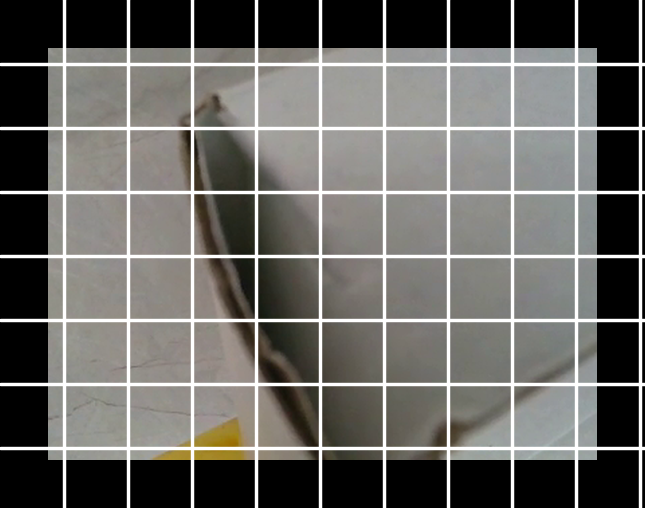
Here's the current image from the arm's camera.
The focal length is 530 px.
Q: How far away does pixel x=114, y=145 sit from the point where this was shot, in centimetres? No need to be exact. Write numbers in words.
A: Twenty-two centimetres.
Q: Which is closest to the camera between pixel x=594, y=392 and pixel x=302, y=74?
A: Pixel x=302, y=74.
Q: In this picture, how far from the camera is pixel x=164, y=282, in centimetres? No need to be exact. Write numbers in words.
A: Twenty-three centimetres.
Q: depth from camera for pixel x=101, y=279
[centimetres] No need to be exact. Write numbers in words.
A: Twenty-two centimetres.
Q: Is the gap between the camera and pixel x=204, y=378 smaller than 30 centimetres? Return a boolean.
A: True
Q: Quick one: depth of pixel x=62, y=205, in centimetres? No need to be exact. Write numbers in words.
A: Twenty-two centimetres.
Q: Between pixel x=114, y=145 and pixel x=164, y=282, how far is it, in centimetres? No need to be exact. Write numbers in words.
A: Six centimetres.
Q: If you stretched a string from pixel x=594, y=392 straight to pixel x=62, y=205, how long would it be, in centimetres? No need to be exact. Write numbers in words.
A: Twenty-seven centimetres.
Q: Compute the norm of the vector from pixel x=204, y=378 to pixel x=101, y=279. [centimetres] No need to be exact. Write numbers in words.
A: Six centimetres.
